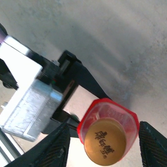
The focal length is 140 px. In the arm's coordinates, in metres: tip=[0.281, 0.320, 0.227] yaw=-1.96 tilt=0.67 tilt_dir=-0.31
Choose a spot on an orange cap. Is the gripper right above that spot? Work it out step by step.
Orange cap: pixel (105, 142)
Where the gripper would land: (104, 129)
Error right in the picture: about 0.001 m
Error up in the picture: about -0.007 m
Picture right, in the arm's axes = (cos(yaw), sin(yaw)) = (cos(-1.96), sin(-1.96)) = (-0.379, -0.925)
Picture up, in the arm's axes = (-sin(yaw), cos(yaw)) = (0.925, -0.379)
Move = error right * picture right + error up * picture up = 0.001 * (-0.379, -0.925) + (-0.007) * (0.925, -0.379) = (-0.007, 0.002) m
Target = tip + move = (0.281, 0.320) + (-0.007, 0.002) = (0.274, 0.322) m
Distance to move = sqrt((-0.007)^2 + 0.002^2) = 0.007 m
Lined up (within 0.02 m)? 0.007 < 0.02, so yes
